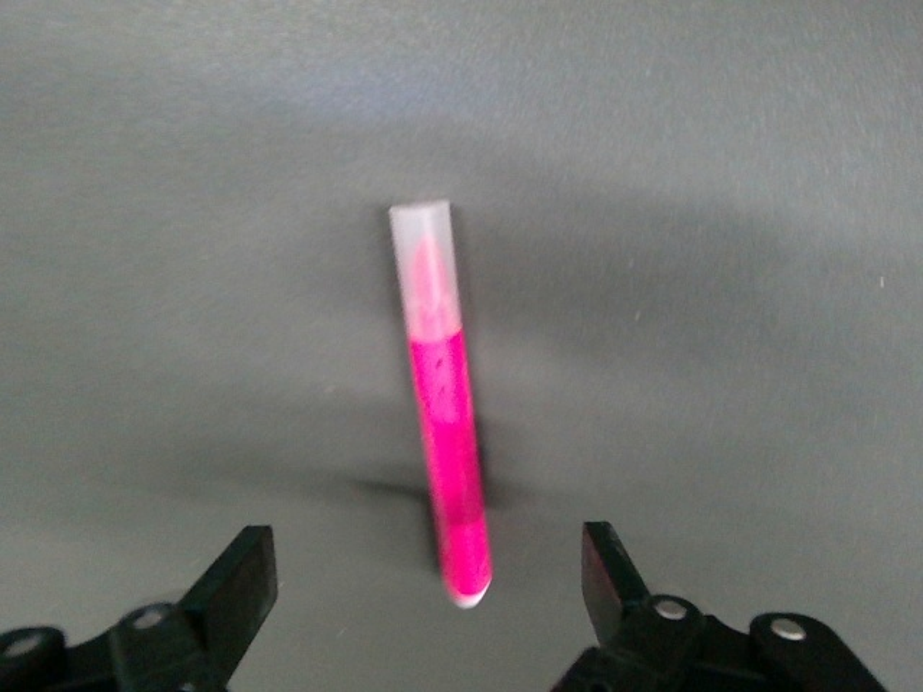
Q: Does the width of the pink marker at [447, 434] exceed 3 cm?
A) No
B) Yes
A: A) No
